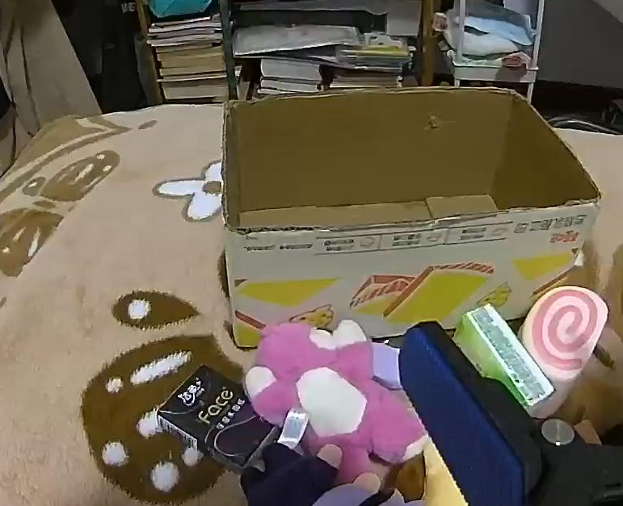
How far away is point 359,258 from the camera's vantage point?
278 mm

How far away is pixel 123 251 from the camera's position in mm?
393

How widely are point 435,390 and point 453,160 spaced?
344 mm

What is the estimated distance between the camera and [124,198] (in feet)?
1.472

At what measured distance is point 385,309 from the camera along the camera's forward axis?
0.319m

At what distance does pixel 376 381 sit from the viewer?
0.311 meters

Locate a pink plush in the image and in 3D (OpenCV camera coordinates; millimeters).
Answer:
[331, 403], at (14, 83, 269)

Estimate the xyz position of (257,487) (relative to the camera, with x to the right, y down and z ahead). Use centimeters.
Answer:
(-2.1, 12.0, 23.4)

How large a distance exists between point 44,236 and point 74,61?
776 millimetres

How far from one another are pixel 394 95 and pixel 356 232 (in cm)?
15.5

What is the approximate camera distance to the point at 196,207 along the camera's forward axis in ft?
1.441

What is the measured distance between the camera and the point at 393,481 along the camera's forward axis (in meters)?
0.257

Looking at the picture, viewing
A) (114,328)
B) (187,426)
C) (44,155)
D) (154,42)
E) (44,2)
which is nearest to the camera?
(187,426)

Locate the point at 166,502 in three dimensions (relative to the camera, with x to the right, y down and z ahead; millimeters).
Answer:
(-76, 150, 259)

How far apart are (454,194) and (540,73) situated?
3.945 feet

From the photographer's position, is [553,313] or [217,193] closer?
[553,313]

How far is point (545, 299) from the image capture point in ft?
1.015

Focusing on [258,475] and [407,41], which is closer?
[258,475]
